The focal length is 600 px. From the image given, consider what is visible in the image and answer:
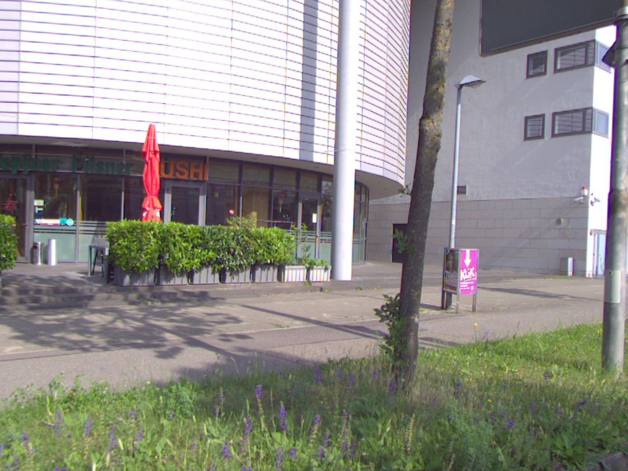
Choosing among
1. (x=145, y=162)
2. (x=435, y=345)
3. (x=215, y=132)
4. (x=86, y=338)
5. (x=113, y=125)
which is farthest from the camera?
(x=215, y=132)

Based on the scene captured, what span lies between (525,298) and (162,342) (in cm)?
1078

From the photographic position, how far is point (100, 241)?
46.7ft

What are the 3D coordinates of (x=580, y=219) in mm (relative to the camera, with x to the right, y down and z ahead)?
(11883, -667, 28597)

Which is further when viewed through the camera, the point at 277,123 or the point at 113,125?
the point at 277,123

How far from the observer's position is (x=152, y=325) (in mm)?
8503

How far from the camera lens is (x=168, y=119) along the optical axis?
16.1 meters

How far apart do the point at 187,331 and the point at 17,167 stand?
10674 mm

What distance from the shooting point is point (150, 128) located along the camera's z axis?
1463 cm

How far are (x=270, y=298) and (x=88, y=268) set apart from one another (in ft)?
15.2

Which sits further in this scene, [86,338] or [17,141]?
[17,141]

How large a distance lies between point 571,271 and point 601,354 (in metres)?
22.7

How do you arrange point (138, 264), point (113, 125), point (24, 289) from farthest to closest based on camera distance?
1. point (113, 125)
2. point (138, 264)
3. point (24, 289)

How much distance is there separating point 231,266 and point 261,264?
1025 mm

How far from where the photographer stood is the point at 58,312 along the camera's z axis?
947 cm

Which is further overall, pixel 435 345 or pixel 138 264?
pixel 138 264

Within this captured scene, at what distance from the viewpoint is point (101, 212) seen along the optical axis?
16910 mm

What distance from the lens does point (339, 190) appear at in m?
17.2

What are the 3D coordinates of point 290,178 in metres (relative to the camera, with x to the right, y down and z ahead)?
(-0.86, -1.92, 21.22)

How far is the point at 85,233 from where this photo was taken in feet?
55.1

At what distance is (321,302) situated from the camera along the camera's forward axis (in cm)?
1228

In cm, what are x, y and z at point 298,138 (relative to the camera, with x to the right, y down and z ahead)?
(-53, -284, 1855)

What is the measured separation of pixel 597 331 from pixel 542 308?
14.1 ft
